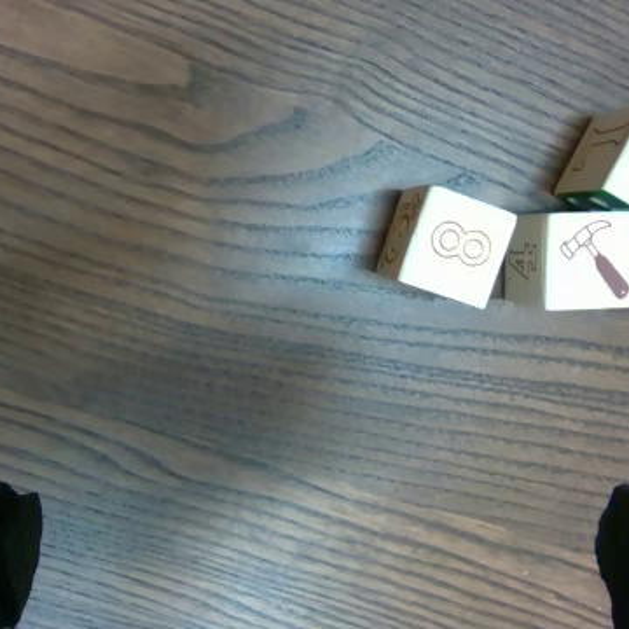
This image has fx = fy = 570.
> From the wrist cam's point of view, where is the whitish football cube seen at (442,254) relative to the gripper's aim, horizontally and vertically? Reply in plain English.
You'd go 0.045m to the right and 0.014m up.
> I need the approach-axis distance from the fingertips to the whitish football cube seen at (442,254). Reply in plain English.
Close to 0.091m.
